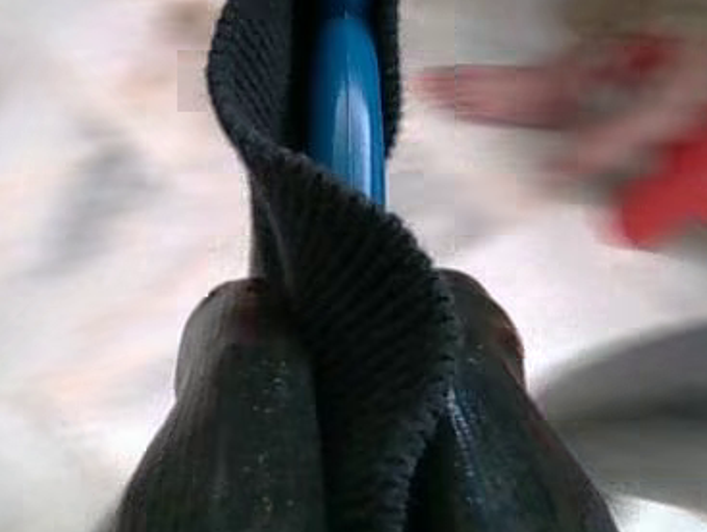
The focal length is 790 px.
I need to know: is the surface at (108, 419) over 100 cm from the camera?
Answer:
No.
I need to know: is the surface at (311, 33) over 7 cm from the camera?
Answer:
Yes.
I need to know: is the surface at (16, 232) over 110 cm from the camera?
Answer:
No.
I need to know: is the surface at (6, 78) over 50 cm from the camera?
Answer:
Yes.
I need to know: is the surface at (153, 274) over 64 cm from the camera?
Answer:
Yes.
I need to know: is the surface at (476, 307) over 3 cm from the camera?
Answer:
Yes.
